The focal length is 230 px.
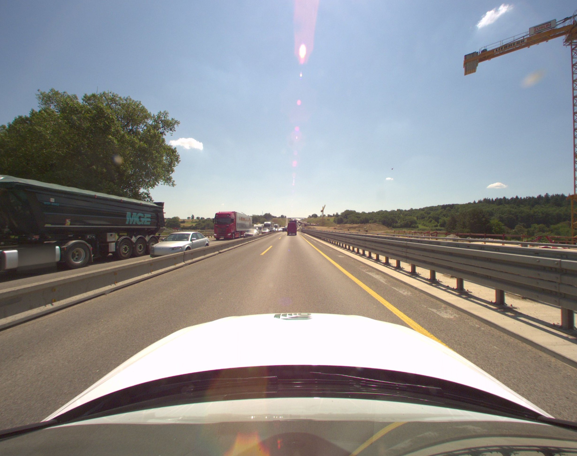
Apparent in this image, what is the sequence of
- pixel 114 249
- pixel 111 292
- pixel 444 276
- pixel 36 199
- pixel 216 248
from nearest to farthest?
pixel 111 292 → pixel 444 276 → pixel 36 199 → pixel 114 249 → pixel 216 248

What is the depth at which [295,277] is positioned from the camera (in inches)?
277

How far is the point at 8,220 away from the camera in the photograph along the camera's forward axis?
324 inches

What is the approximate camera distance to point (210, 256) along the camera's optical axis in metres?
12.6

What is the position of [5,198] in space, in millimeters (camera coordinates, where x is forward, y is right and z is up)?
(7887, -9760, 999)

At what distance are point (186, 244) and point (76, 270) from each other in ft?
13.9

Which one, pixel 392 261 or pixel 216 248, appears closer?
pixel 392 261

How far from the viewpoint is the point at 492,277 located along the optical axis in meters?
4.12

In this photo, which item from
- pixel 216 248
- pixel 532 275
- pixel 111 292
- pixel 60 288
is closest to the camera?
pixel 532 275

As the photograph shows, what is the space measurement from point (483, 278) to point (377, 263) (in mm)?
5094

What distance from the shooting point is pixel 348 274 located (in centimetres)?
749

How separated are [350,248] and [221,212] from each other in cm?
2267

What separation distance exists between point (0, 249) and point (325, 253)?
43.2 ft

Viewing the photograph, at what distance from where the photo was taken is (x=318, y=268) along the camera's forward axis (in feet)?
28.7

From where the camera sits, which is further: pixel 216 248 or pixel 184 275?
pixel 216 248

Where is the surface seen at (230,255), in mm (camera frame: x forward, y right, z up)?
(13268, -3349, -1594)

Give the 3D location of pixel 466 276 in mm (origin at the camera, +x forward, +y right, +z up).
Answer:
(4647, 3653, -973)

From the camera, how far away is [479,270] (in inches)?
170

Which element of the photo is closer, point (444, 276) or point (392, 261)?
point (444, 276)

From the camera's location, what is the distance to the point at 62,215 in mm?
8746

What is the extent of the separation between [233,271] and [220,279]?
48.1 inches

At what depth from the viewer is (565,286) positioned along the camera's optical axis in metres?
2.97

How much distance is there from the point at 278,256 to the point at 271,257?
0.57 metres
